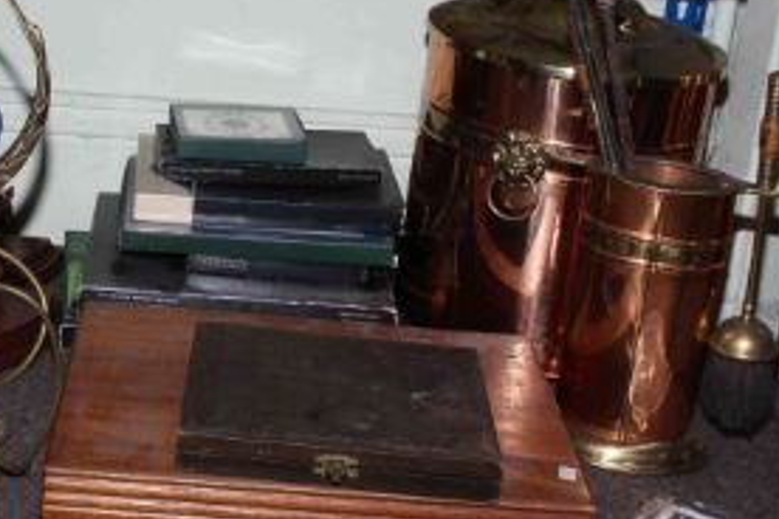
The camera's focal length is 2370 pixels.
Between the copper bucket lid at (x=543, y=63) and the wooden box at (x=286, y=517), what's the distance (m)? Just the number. 0.47
